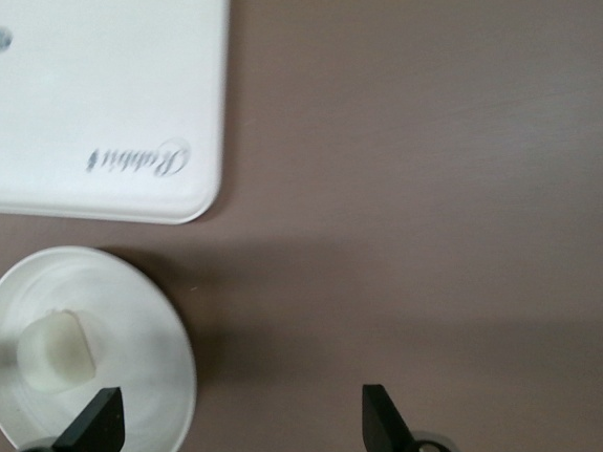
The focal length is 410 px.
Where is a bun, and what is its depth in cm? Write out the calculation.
Position in the image: (56, 351)
Edge pixels: (40, 319), (65, 390)
Span in pixels = sqrt((65 - 40)^2 + (390 - 319)^2) = 75 px
Real span: about 6.0 cm
Distance from the camera = focal length * real span / span in pixels = 410 * 6.0 / 75 = 32.8 cm
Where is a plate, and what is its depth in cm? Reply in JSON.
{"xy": [143, 339], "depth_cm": 31.3}
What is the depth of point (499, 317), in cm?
26.6
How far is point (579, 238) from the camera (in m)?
0.251
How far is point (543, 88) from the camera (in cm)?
24.8
